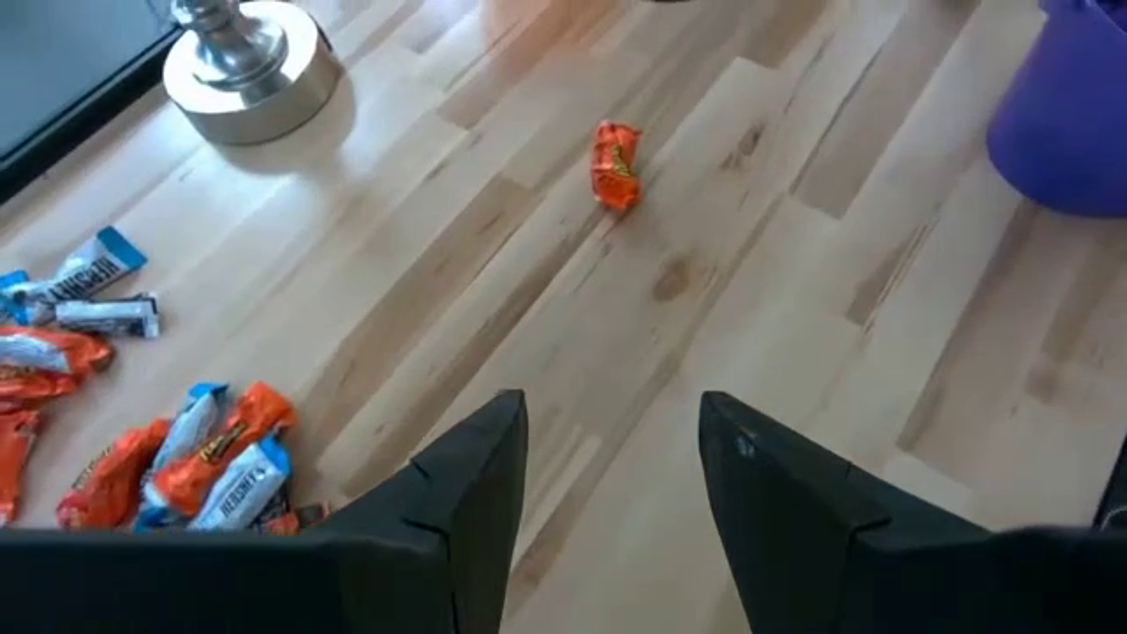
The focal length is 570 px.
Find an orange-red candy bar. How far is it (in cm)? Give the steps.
Position in the image: (99, 502)
Edges: (95, 459), (138, 489)
Size in pixels = sqrt((138 - 95)**2 + (489 - 459)**2) = 52 px
Actual size ~ 2.9 cm
Depth = focal length * actual size / size in pixels = 570 * 2.9 / 52 = 31.8 cm
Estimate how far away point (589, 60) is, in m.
0.462
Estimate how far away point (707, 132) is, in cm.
42.1
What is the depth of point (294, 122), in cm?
45.1
